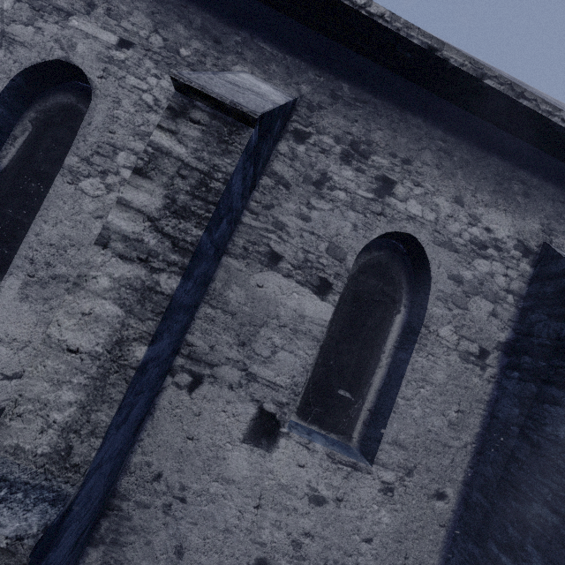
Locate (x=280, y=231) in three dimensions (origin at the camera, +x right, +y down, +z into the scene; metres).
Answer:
(-0.03, -0.59, 3.29)

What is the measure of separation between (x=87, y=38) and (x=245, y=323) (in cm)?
371

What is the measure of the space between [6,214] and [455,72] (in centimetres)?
540

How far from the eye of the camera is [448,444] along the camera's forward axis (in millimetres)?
3307

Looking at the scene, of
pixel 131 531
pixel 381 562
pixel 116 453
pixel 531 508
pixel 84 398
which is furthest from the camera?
pixel 381 562

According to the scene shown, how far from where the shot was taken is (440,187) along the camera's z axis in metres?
3.55

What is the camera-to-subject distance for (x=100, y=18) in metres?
3.25

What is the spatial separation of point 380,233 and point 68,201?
3536 mm

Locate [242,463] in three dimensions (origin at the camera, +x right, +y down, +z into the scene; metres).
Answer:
(-0.43, 1.95, 3.04)

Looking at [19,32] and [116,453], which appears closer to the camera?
[116,453]

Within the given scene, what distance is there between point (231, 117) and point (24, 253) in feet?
8.70

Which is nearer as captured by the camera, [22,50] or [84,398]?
[84,398]

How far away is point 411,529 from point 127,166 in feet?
17.0

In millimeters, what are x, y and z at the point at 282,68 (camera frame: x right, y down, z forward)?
(5, -2612, 3447)

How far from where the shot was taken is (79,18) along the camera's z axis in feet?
10.6

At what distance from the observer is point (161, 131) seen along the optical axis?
2045 mm

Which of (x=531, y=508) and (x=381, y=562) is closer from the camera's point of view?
(x=531, y=508)

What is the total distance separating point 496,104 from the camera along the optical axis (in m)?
3.37

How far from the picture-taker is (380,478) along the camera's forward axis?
10.5ft

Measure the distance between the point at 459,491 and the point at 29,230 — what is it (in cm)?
559

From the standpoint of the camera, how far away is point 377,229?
11.2 ft

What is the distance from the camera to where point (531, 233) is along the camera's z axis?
3645mm

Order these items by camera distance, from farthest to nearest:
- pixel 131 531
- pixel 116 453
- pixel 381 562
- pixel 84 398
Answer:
pixel 381 562
pixel 131 531
pixel 116 453
pixel 84 398
